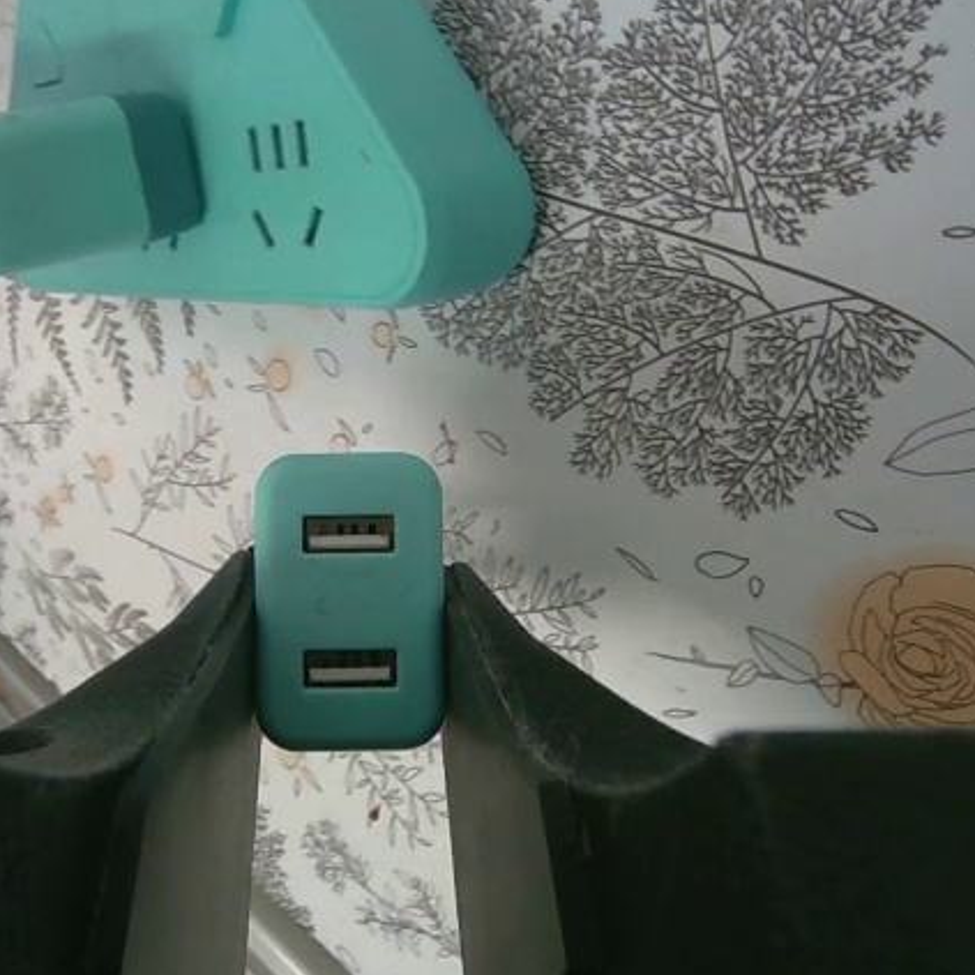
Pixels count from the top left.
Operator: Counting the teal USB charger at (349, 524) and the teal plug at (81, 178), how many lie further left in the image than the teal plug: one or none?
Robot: none
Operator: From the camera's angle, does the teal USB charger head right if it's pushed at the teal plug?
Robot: no
